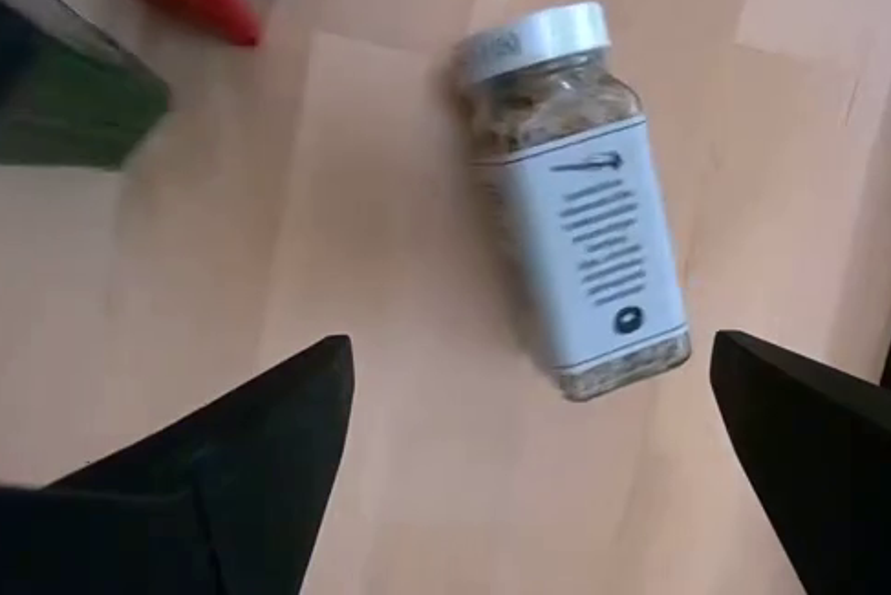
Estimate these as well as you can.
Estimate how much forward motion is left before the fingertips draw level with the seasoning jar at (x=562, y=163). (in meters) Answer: about 0.061 m
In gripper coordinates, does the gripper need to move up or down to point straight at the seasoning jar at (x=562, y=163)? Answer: up
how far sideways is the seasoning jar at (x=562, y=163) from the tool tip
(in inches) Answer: 0.6 in to the right
